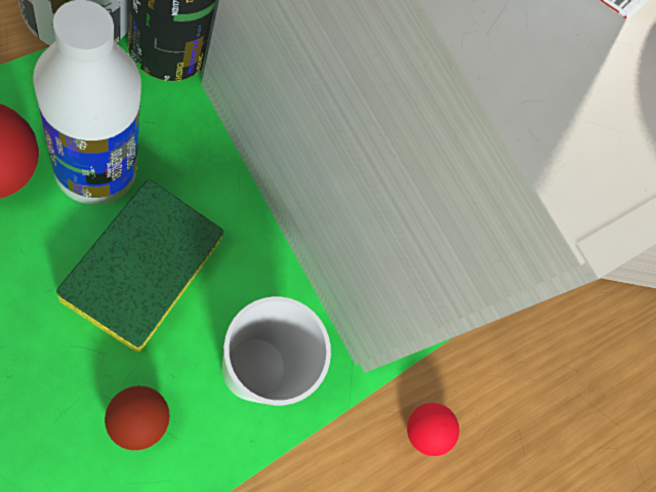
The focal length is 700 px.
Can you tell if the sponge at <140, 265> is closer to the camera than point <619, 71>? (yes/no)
No.
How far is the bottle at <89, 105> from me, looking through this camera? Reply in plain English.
The distance between the camera and the bottle at <89, 105> comes out to 39.9 centimeters.
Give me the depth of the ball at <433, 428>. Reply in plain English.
Seen from the camera, the ball at <433, 428> lies at a depth of 51.3 centimeters.
